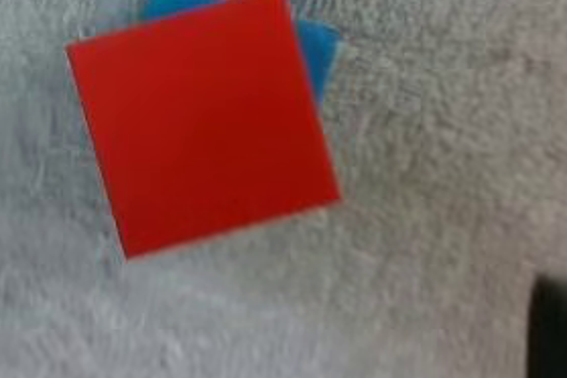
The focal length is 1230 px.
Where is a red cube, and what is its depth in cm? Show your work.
Position in the image: (198, 106)
Opposite edges: (96, 152), (310, 93)
Apparent span = sqrt((310 - 96)**2 + (152 - 93)**2) = 222 px
Physical span ~ 3.9 cm
Depth = focal length * physical span / apparent span = 1230 * 3.9 / 222 = 21.6 cm
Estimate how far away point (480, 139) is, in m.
0.292
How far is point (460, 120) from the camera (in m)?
0.291
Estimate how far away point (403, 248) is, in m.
0.292
